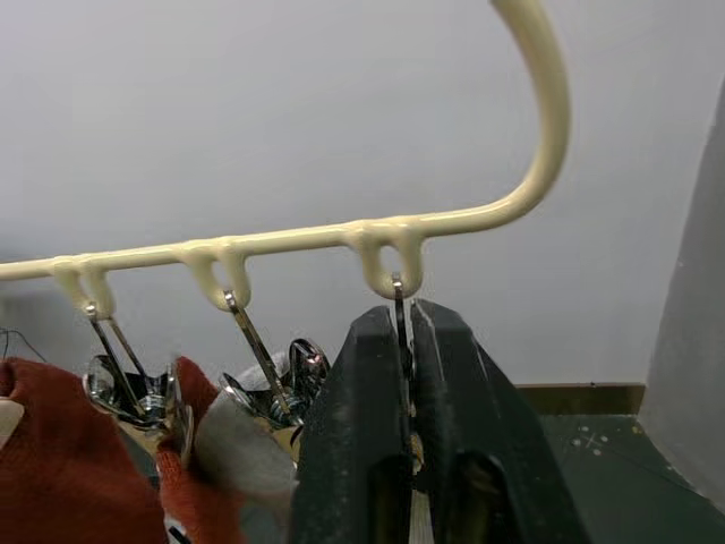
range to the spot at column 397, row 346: 0.081 m
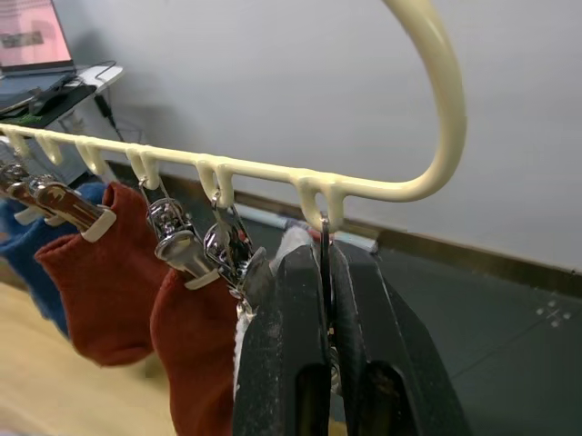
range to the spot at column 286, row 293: 0.072 m
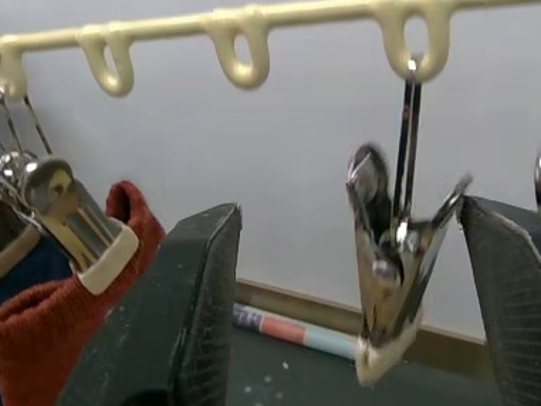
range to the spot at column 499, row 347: 0.088 m
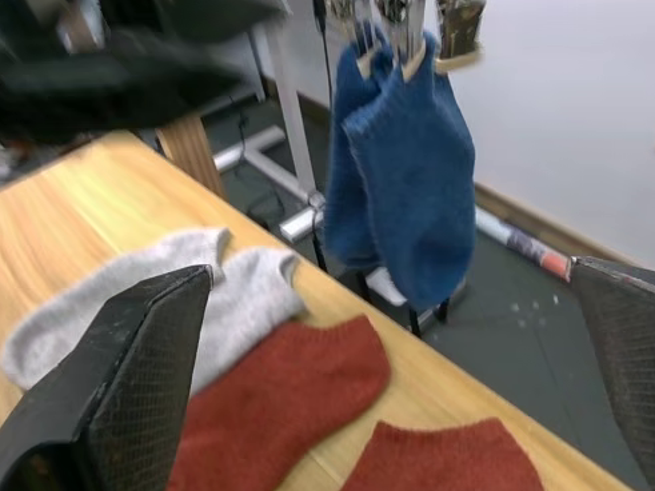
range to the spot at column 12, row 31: 0.161 m
